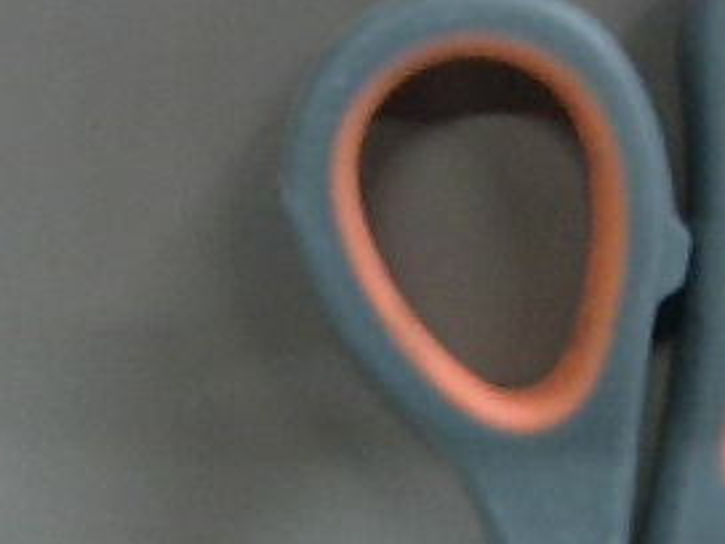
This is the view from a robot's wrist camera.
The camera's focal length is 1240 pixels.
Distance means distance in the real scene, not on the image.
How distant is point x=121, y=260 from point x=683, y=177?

64 millimeters

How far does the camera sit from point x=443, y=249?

141 millimeters

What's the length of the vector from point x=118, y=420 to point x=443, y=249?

42 millimeters

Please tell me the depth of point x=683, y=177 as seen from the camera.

139 millimeters

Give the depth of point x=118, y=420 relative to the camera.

143 millimeters

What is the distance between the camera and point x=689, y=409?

139 millimeters

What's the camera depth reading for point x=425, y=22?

133 millimeters

